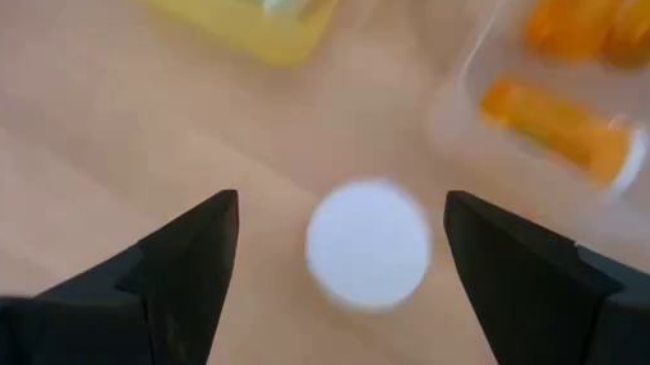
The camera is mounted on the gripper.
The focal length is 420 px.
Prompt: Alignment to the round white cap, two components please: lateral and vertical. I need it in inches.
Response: Needs 0.4 inches to the right and 1.3 inches down to point at the round white cap.

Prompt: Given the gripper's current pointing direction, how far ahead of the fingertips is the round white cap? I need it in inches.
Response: About 1.1 inches, forward only.

